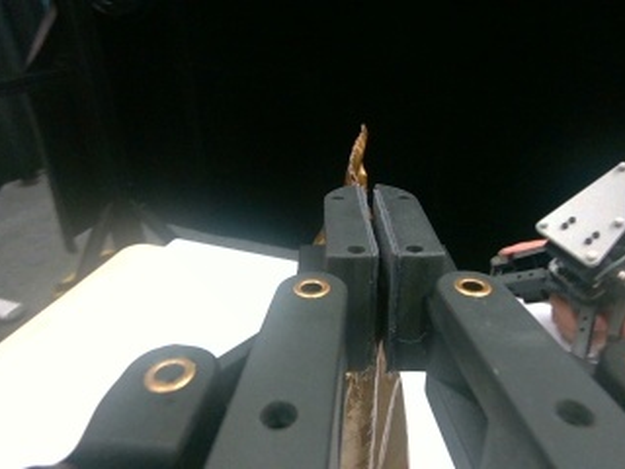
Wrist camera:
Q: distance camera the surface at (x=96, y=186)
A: Approx. 145.5 cm
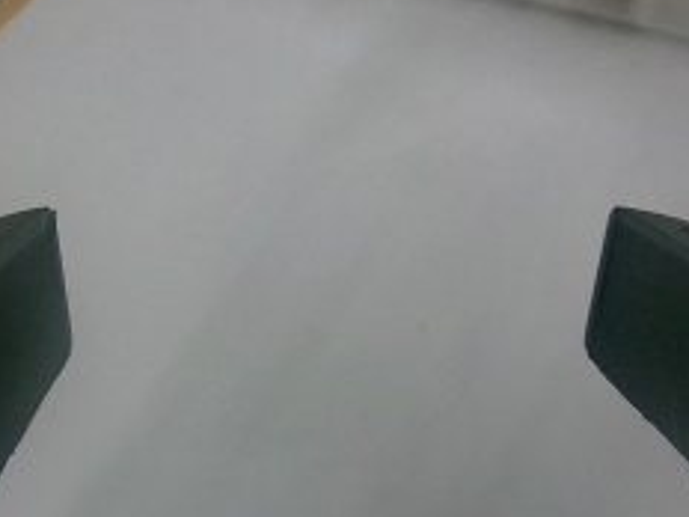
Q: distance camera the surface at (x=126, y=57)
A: Approx. 30.6 cm
